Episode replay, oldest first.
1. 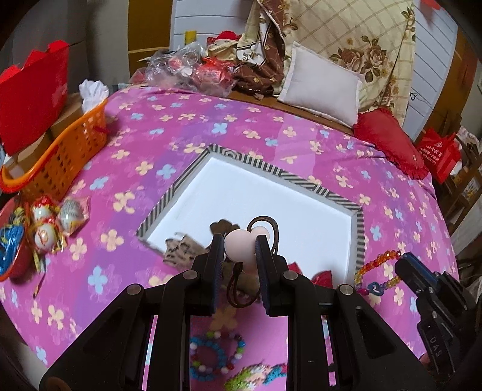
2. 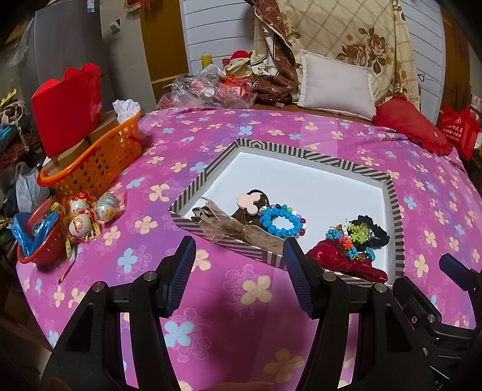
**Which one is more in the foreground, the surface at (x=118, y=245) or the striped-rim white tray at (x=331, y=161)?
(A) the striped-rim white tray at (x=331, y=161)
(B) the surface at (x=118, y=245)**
B

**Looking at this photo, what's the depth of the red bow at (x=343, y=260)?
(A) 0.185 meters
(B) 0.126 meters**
A

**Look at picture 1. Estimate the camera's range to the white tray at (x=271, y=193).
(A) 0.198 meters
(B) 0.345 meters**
B

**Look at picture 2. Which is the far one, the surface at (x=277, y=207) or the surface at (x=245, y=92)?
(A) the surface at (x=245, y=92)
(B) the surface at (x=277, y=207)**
A

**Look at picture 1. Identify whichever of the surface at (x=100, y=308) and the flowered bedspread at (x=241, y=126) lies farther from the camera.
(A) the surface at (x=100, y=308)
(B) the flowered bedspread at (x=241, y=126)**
B

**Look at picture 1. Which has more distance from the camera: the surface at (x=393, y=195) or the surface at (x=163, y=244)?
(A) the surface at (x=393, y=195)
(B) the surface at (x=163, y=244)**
A

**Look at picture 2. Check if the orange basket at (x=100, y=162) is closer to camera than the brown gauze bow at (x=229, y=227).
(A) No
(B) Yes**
A

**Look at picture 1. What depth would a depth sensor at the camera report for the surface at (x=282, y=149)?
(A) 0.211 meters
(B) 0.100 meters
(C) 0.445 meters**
C

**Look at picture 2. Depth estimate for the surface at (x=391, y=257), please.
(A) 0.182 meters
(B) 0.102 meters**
A

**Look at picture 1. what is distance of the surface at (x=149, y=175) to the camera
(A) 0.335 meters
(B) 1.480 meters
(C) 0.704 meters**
A

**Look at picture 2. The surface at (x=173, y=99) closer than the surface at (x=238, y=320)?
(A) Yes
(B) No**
B

